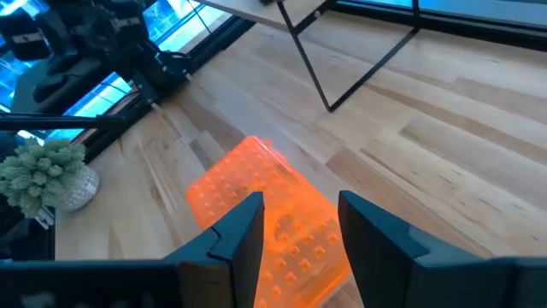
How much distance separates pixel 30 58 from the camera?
0.41 metres

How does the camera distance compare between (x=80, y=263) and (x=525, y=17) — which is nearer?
(x=80, y=263)

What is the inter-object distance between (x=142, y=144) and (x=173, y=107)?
10.7cm

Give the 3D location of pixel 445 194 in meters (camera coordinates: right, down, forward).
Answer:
(0.173, 0.041, 0.287)

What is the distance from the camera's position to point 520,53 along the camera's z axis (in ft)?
1.13

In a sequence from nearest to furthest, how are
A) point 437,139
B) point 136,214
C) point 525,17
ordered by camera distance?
point 437,139
point 525,17
point 136,214

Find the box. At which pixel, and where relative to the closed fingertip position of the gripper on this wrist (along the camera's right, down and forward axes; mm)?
(273,220), offset (-16, 47, 173)

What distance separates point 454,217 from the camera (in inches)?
10.68

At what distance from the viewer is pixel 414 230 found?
0.07 m

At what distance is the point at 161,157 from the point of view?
53.8cm

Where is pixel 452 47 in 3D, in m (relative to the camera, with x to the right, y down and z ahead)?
(0.248, -0.155, 0.394)

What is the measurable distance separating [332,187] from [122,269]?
0.33 meters

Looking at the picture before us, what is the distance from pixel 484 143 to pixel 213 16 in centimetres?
73.6

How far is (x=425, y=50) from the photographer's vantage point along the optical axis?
413mm

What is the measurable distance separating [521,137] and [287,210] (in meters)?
0.26

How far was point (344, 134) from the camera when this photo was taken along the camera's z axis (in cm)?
38.5

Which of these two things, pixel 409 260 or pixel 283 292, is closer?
pixel 409 260

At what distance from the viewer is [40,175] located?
474 mm
